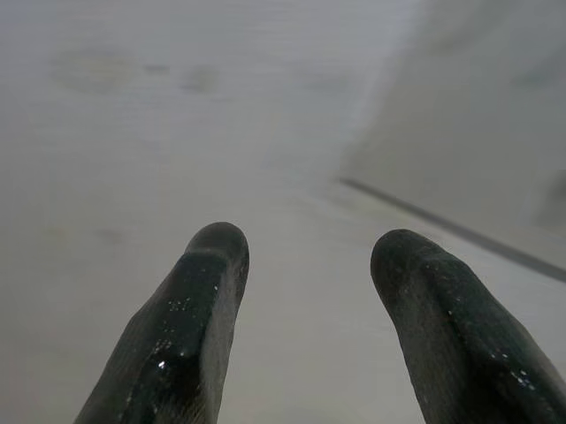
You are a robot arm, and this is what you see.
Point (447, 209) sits 32.2 centimetres from the camera.
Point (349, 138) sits 31.9 centimetres from the camera.
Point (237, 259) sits 8.5 centimetres from the camera.
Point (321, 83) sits 30.6 centimetres from the camera.
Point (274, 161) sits 34.1 centimetres from the camera.
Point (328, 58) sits 29.8 centimetres from the camera.
